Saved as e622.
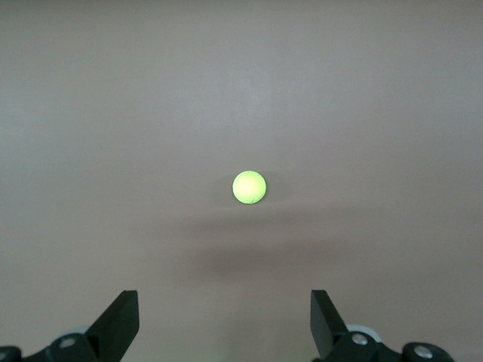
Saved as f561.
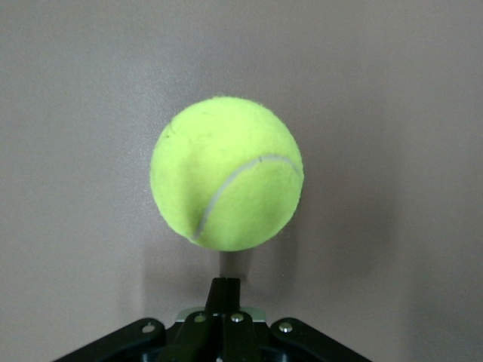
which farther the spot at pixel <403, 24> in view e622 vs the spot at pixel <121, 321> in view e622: spot at pixel <403, 24> in view e622
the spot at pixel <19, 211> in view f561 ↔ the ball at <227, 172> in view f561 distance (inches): 3.9
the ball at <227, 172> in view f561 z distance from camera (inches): 4.1
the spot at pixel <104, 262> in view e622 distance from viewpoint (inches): 24.0
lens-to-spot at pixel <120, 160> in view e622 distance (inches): 22.4
